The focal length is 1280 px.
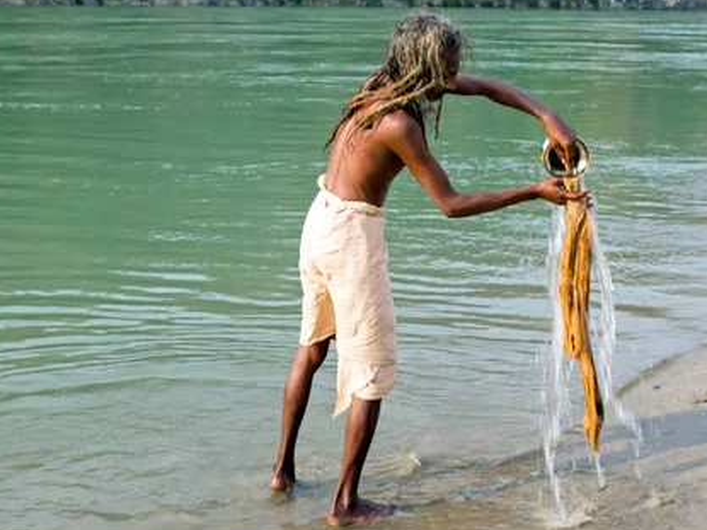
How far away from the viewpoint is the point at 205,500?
16.2ft

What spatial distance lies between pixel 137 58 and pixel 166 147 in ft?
40.7

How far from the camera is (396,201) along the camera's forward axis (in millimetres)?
10908

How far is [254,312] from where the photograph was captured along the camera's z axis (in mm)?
7508

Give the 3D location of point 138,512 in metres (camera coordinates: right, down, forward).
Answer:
(-0.80, 0.92, 4.85)

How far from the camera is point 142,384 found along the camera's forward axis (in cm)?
626

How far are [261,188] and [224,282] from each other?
3.38m

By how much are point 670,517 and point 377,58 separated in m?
24.5

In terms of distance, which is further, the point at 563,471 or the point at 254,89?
the point at 254,89

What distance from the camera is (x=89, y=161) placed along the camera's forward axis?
12846 mm

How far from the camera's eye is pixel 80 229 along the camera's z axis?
9.77m

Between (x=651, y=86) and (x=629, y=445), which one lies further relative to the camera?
(x=651, y=86)

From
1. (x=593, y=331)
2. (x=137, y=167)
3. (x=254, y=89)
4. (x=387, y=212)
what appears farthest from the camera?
(x=254, y=89)

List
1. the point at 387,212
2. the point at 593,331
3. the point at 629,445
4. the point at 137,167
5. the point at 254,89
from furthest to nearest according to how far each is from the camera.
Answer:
1. the point at 254,89
2. the point at 137,167
3. the point at 387,212
4. the point at 593,331
5. the point at 629,445

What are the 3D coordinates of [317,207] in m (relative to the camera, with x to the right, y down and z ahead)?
(-0.13, -0.21, 4.58)

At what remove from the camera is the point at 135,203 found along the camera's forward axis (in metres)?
10.8

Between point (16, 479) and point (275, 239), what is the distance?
4.47 m

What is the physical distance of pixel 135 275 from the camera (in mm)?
8384

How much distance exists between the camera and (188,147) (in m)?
14.0

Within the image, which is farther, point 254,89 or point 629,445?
point 254,89

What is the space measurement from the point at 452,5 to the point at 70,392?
229ft

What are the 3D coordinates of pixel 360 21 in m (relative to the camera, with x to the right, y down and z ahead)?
(0.26, -9.37, 49.14)

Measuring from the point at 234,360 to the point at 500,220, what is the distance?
407 centimetres
